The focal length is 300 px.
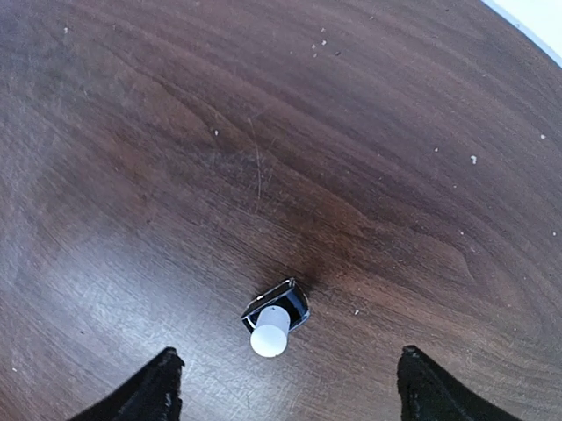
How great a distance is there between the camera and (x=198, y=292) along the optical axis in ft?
0.607

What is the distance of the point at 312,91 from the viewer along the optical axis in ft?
0.619

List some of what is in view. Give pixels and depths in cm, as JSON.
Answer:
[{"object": "polish bottle", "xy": [274, 314], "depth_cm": 13.8}]

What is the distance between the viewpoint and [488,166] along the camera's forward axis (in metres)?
0.184

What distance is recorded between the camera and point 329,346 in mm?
181

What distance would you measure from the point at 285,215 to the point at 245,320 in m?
0.068

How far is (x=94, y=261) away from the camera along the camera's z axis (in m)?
0.188

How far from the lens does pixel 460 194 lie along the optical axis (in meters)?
0.183

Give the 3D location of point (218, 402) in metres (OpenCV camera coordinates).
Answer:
(-0.049, 0.140, 0.181)

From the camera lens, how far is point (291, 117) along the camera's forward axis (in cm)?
18.8

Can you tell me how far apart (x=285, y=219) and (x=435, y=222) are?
101 mm

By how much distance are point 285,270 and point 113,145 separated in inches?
6.00

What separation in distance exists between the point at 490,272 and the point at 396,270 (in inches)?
3.12

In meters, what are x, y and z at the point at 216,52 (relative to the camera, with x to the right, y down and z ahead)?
(-0.050, -0.113, 0.192)

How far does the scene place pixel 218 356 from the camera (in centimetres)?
18.3
